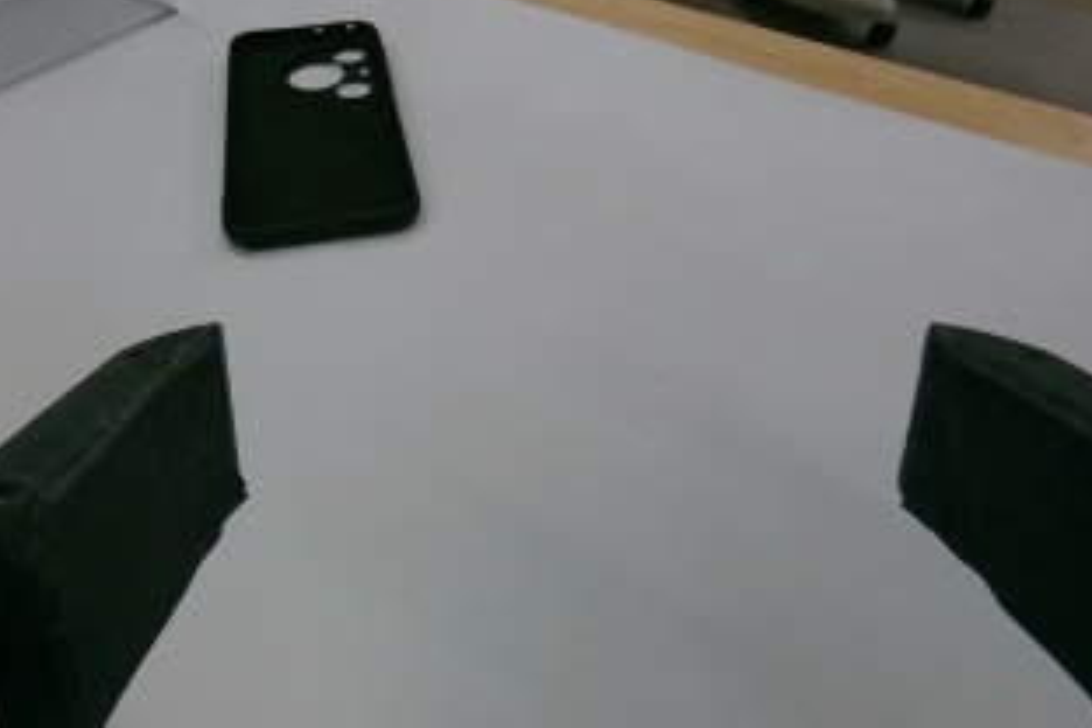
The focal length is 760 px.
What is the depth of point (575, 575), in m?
0.204
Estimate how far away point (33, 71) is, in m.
0.387
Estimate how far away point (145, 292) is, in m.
0.279
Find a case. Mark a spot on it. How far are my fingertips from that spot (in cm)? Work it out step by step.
Where the fingertips would meet: at (559, 351), depth: about 11.2 cm
Case: at (316, 134), depth: about 34.9 cm
Ahead = object depth - fingertip depth = 34.9 - 11.2 = 23.7 cm
Right of the fingertips: about -9.2 cm
Down from the fingertips: about -8.6 cm
Distance = sqrt(ahead^2 + right^2 + down^2) = sqrt(23.7^2 + (-9.2)^2 + (-8.6)^2) = 26.8 cm
